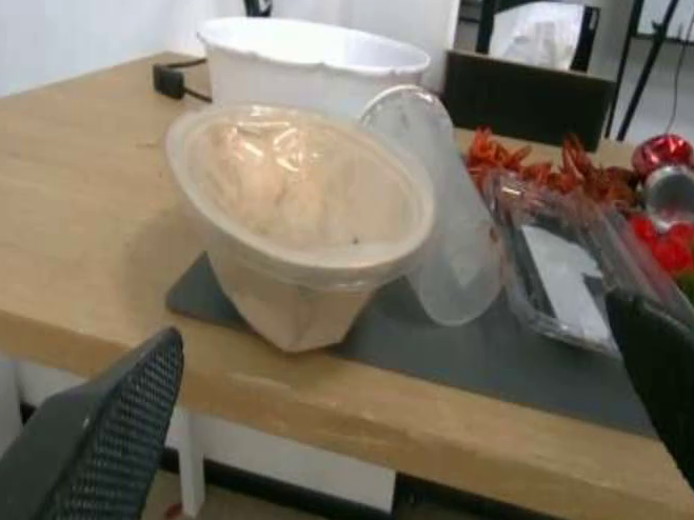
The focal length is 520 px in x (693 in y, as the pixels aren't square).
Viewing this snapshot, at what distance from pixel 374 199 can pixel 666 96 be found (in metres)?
2.790

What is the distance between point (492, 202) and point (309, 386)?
8.79 inches

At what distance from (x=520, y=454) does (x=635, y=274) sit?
0.549 ft

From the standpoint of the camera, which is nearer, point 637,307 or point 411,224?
point 637,307

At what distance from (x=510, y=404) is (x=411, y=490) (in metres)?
0.946

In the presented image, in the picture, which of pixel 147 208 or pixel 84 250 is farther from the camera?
pixel 147 208

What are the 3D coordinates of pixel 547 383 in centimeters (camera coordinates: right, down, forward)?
(10.7, 5.0, 27.1)

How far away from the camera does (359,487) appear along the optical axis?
1069 mm

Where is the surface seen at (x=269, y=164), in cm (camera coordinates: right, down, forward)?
(-5.3, -4.8, 35.4)

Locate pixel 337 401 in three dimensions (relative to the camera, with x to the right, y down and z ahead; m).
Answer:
(-0.004, 0.051, 0.242)

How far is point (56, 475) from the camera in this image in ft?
0.248

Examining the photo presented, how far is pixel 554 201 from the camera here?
0.431 meters

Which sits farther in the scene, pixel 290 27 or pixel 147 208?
pixel 290 27

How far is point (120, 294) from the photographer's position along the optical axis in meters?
0.291

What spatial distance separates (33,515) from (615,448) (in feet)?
0.794

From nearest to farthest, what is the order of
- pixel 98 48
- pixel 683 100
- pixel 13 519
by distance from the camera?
pixel 13 519, pixel 98 48, pixel 683 100

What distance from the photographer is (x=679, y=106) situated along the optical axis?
255.5 centimetres

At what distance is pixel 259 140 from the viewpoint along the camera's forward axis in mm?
356

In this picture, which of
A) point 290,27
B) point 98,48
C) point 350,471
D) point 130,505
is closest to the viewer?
point 130,505

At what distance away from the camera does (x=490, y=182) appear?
1.360 ft

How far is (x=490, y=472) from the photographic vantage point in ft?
0.754

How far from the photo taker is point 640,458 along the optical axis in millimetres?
236

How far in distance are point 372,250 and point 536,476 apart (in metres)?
0.106
